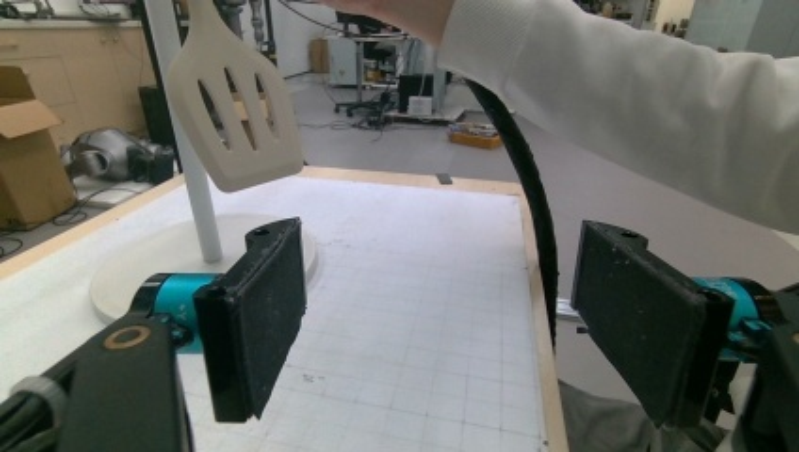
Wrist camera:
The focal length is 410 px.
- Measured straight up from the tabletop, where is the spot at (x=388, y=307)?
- It's 0.0cm up.
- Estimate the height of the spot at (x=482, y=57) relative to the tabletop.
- It's 20.1cm up.
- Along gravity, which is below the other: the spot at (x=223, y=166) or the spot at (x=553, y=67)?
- It's the spot at (x=223, y=166).
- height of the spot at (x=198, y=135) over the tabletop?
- Its height is 16.6cm.
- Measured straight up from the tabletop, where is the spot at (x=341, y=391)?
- It's 0.0cm up.
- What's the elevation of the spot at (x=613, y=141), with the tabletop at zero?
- It's 14.5cm up.
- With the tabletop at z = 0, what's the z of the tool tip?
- I'd estimate 17.5cm.
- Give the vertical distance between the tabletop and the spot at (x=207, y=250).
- It's 2.4cm up.
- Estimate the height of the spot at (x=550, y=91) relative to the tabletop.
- It's 17.9cm up.
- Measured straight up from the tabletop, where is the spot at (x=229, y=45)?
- It's 21.5cm up.
